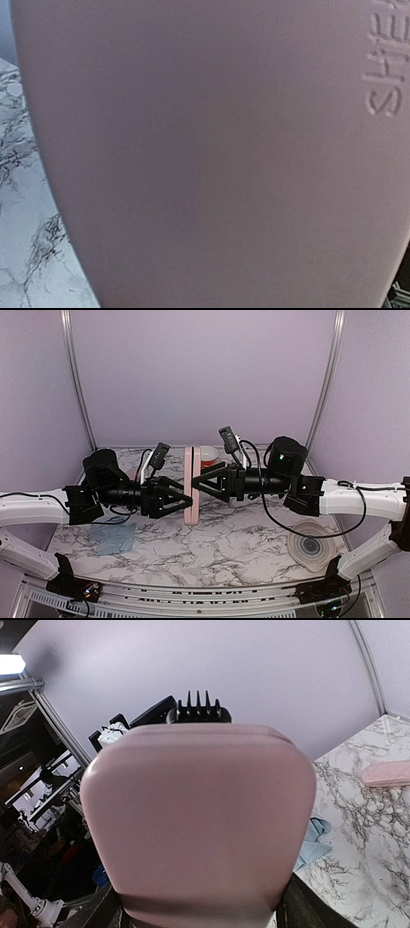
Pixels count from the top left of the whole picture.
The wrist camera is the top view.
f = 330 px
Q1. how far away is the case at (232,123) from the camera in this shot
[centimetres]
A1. 4.8

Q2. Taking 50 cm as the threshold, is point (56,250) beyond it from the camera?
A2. no

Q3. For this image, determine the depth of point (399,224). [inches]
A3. 2.1

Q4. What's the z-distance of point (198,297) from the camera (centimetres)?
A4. 6.3

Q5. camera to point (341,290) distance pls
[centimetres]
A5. 6.0

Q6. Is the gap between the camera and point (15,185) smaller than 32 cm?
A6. no

